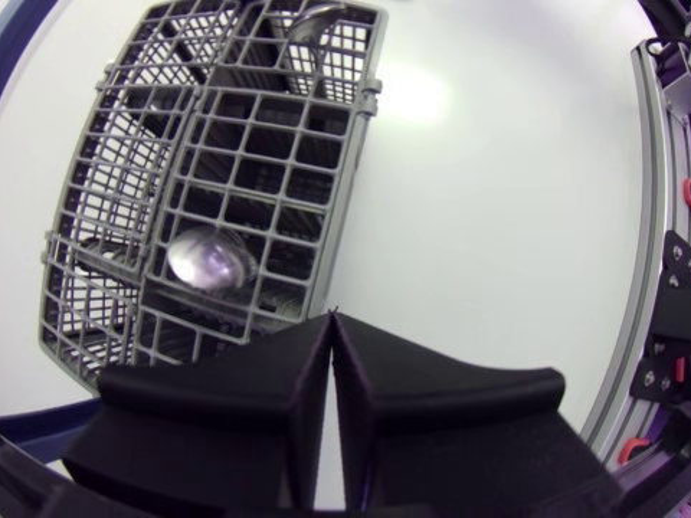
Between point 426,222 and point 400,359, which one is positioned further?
point 426,222

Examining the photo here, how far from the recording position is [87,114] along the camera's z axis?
24.9 centimetres

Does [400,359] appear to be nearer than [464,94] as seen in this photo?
Yes

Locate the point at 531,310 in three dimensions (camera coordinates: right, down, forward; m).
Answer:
(0.153, 0.044, 0.235)

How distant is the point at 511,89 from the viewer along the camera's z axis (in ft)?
0.806

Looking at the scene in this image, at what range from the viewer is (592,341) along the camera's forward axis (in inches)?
9.16

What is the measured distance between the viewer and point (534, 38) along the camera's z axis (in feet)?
0.819

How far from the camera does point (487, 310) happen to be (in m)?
0.235

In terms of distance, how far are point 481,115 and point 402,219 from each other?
0.119 m

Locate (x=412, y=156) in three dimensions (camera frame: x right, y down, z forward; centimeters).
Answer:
(5.3, -8.0, 24.2)

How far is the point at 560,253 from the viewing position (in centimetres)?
23.7

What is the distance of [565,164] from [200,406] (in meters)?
0.319

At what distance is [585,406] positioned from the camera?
0.229 m

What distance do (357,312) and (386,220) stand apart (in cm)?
7.1

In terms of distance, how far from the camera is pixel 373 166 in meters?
0.242

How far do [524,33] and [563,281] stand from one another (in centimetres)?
26.0

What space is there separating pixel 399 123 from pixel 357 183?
0.063 m

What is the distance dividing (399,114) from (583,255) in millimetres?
207

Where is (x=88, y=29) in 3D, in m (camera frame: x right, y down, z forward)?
(-0.358, -0.314, 0.259)

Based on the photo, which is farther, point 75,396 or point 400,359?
point 75,396

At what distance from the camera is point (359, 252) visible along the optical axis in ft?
0.782
